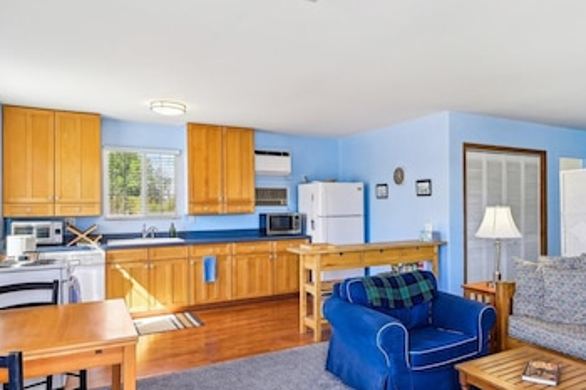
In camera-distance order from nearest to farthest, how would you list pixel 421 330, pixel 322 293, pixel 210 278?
pixel 421 330, pixel 322 293, pixel 210 278

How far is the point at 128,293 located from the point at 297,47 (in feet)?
12.7

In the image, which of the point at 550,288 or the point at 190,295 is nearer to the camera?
the point at 550,288

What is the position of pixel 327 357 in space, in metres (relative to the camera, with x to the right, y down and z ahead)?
(0.31, 1.40, 3.72)

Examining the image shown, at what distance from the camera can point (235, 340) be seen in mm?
4610

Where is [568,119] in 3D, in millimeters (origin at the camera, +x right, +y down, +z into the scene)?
(3578, -975, 5287)

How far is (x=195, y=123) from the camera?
610cm

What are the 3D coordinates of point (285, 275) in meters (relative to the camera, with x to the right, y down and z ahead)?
(-0.07, 1.18, 6.40)

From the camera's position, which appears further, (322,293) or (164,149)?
(164,149)

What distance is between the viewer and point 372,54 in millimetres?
3190

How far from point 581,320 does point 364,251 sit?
2257 mm

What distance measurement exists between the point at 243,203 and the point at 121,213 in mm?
1602

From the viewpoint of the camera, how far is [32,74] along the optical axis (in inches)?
159

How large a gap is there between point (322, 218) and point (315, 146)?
1.57m

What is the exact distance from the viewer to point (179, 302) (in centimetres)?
582

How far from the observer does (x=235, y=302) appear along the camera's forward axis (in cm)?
615

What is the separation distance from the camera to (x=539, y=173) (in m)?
5.67

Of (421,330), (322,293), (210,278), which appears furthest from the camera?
(210,278)

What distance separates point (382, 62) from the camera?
11.0 feet

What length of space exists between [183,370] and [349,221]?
324 centimetres

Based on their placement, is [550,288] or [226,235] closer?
[550,288]

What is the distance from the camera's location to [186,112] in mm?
5462

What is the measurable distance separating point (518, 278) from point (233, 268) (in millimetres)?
3769
